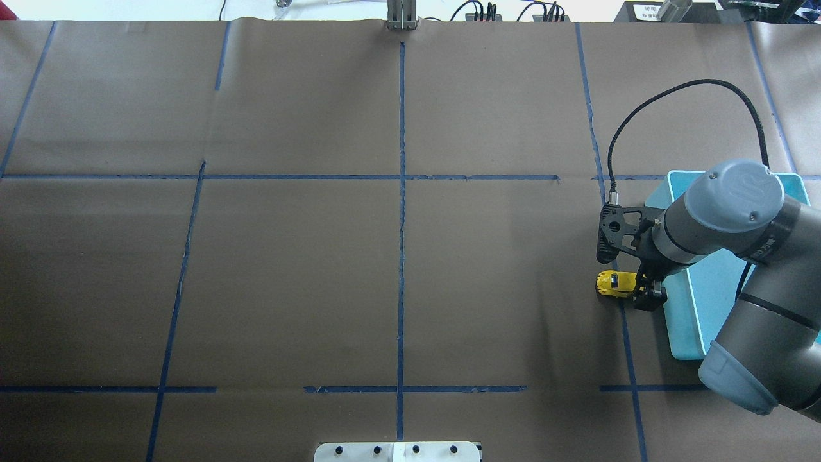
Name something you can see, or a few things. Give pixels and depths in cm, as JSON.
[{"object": "aluminium frame post", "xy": [401, 14], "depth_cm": 99.0}, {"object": "black power strip", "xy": [558, 14], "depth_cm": 113.0}]
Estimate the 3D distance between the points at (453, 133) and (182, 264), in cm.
58.3
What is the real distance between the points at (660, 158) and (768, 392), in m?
0.576
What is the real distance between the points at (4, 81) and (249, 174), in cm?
60.2
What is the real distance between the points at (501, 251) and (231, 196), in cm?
53.7
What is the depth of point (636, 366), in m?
0.772
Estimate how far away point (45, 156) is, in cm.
89.9
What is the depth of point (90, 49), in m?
1.003
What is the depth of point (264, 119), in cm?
94.0
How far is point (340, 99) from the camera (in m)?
0.965
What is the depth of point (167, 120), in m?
0.937
